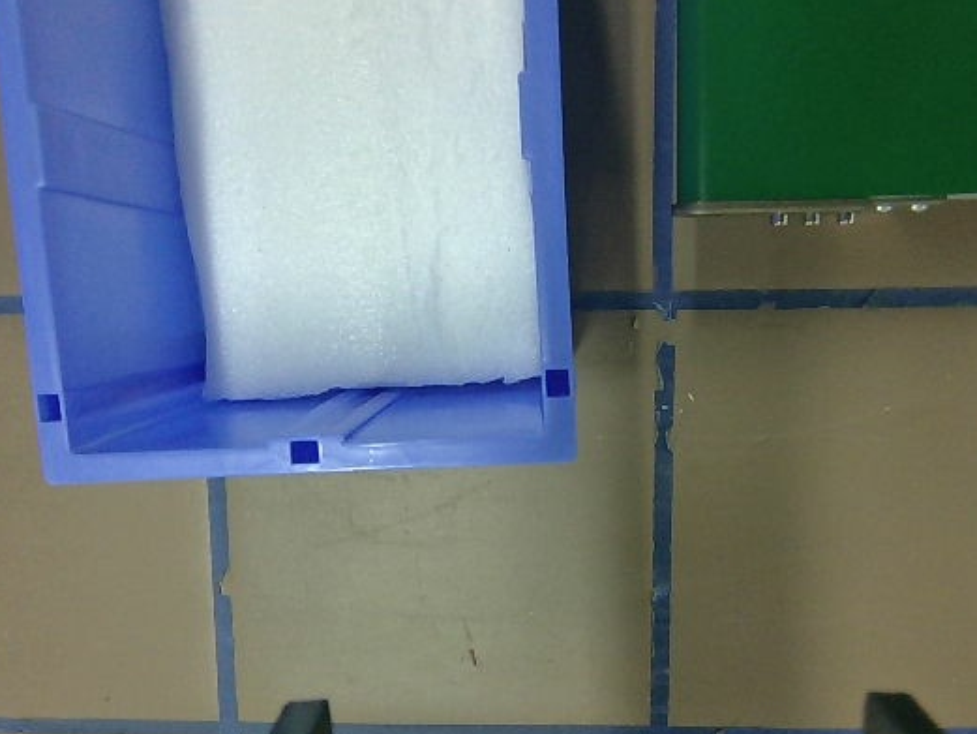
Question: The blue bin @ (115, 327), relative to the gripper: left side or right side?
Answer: Left.

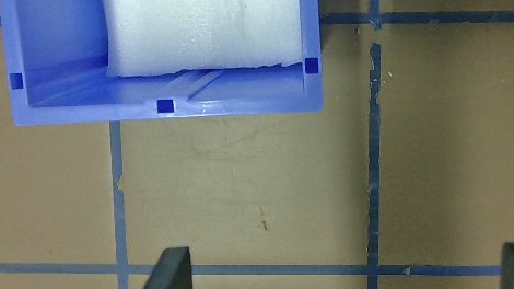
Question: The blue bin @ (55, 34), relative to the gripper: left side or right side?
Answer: Left.

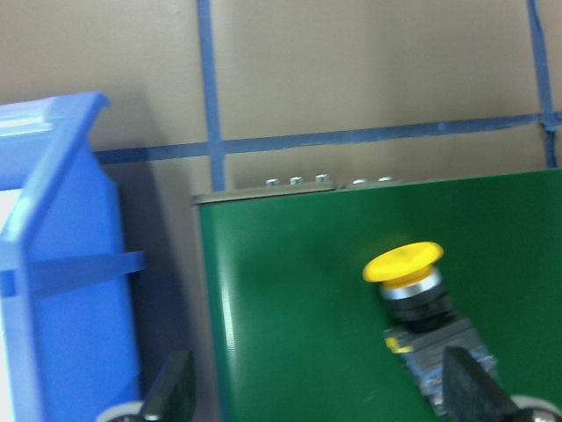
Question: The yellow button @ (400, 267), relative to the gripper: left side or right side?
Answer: Right.

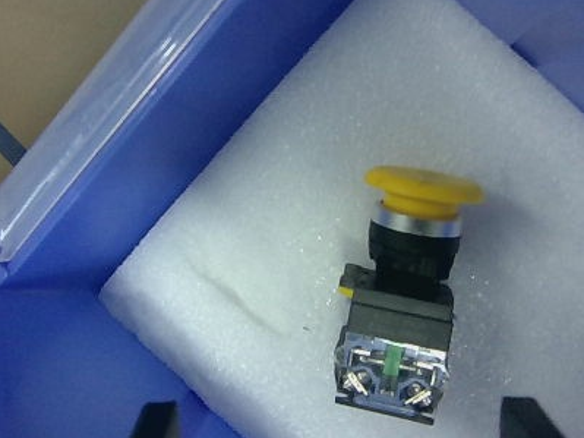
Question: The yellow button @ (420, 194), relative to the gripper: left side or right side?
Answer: Right.

